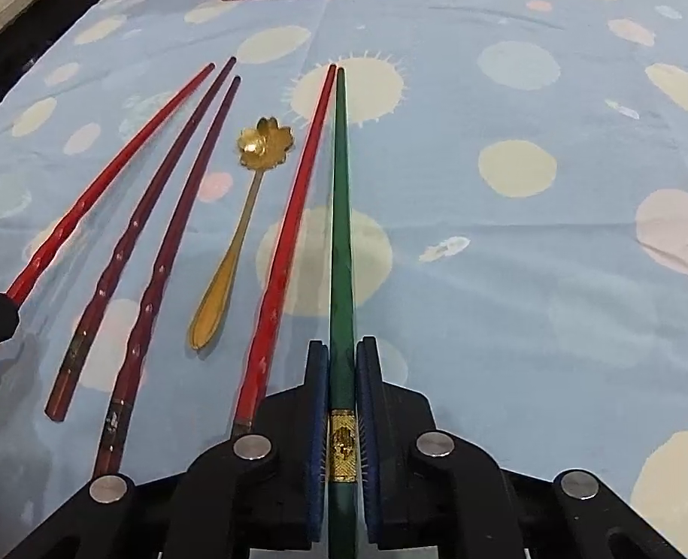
Q: Is the green chopstick at pixel [340, 217] out past 40 centimeters from the camera? Yes or no?
A: No
Q: Camera-to-spot at [529, 280] range in centimetres?
A: 16.1
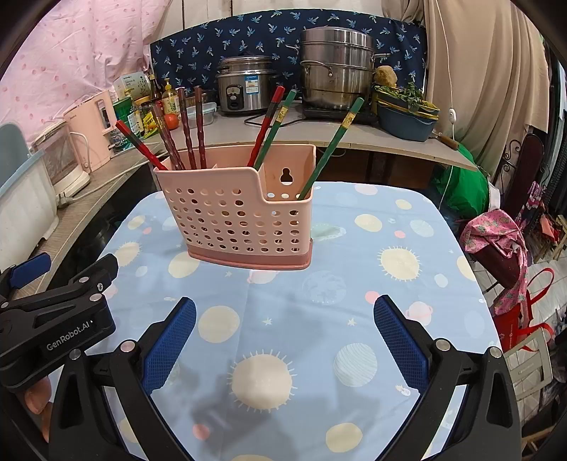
Q: Is the pink perforated holder at pixel [237, 216] out past 33 centimeters from the camera? Yes or no?
A: No
Q: Camera-to-spot at [285, 245] range in centimetres?
A: 26.5
